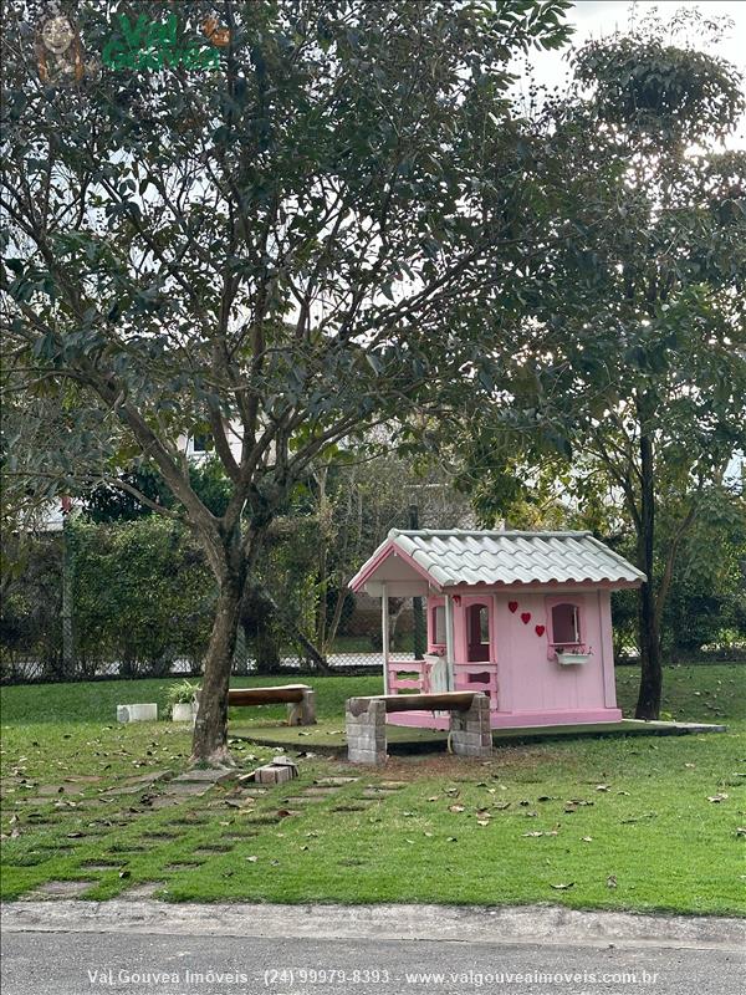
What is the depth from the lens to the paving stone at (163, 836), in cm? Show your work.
Edges: (142, 834), (179, 837)
Actual size parallel to the image plane ≈ 27.5 cm
Size in the image = √((179 - 142)² + (837 - 834)²) = 37 px
Focal length ≈ 1180 px
Distance = focal length · actual size / size in the image = 1180 · 27.5 / 37 = 877.0 cm
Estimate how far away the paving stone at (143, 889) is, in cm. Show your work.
Edges: (118, 895), (162, 893)
Actual size parallel to the image plane ≈ 26.8 cm
Size in the image = √((162 - 118)² + (895 - 893)²) = 44 px
Distance = focal length · actual size / size in the image = 1180 · 26.8 / 44 = 718.7 cm
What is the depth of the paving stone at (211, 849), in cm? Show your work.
Edges: (194, 849), (233, 849)
Actual size parallel to the image plane ≈ 27.5 cm
Size in the image = 233 - 194 = 39 px
Distance = focal length · actual size / size in the image = 1180 · 27.5 / 39 = 832.1 cm
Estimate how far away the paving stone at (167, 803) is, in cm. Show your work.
Edges: (151, 804), (186, 801)
Actual size parallel to the image plane ≈ 31.0 cm
Size in the image = √((186 - 151)² + (804 - 801)²) = 35 px
Distance = focal length · actual size / size in the image = 1180 · 31.0 / 35 = 1045.1 cm
